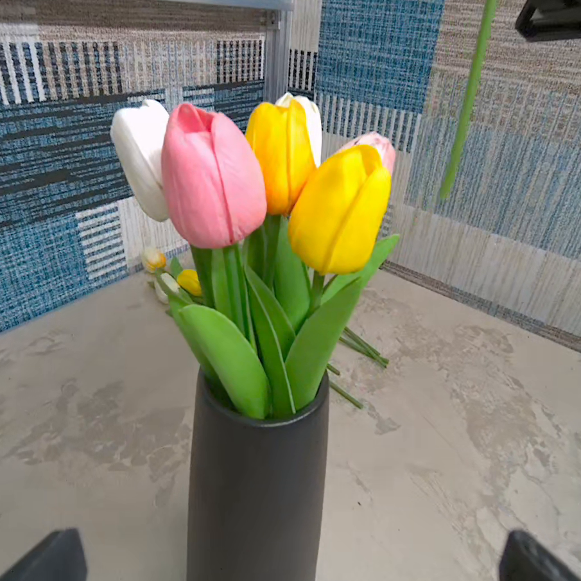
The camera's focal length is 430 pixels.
### Which one is closer to the lens, the pink tulip near (210, 167) or the black vase, in this image?
the pink tulip

### Measure the straight-line distance from the black vase near (257, 461) to the pink tulip near (210, 167). Round it.
5 inches

